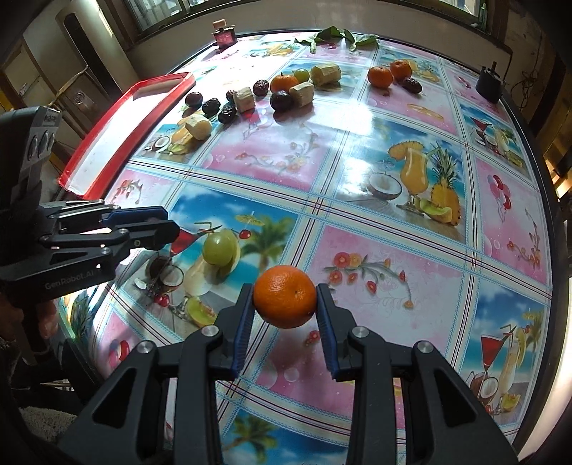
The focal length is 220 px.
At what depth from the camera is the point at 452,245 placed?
0.466ft

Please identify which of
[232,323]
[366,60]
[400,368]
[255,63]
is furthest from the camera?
[255,63]

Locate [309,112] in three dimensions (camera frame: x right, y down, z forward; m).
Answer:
(0.030, -0.142, 0.226)

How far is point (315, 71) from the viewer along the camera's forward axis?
0.235 meters

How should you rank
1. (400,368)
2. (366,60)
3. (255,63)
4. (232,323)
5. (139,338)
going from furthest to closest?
1. (255,63)
2. (366,60)
3. (139,338)
4. (232,323)
5. (400,368)

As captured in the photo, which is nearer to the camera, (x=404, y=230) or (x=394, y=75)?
(x=404, y=230)

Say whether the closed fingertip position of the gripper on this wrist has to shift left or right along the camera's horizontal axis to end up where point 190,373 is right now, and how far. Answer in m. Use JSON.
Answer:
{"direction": "left", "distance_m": 0.030}

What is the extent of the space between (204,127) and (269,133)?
79mm

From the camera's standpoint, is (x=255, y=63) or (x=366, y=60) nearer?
(x=366, y=60)

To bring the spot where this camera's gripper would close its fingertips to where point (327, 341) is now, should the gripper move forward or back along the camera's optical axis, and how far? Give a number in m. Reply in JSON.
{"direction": "back", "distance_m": 0.049}

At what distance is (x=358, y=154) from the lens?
7.56 inches

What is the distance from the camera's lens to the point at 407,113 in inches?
8.23

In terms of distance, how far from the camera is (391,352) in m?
0.069

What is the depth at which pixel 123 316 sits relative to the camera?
15.1cm

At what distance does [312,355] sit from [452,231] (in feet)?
0.492

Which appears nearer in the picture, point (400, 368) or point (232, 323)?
point (400, 368)

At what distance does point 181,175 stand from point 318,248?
16.9cm

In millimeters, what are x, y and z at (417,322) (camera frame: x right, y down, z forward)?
(96, 62, 127)

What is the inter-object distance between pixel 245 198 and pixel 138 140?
0.238 m

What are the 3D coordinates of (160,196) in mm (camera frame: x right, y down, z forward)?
(-135, -42, 212)

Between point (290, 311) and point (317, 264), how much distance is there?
0.061 meters

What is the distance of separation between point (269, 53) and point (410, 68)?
0.931 ft

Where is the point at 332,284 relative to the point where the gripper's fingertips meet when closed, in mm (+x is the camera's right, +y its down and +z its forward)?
(33, -2, 21)

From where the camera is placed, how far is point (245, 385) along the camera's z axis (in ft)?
0.399

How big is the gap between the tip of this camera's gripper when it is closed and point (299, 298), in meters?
0.025

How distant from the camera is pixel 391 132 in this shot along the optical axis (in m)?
0.199

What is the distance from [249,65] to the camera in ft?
1.063
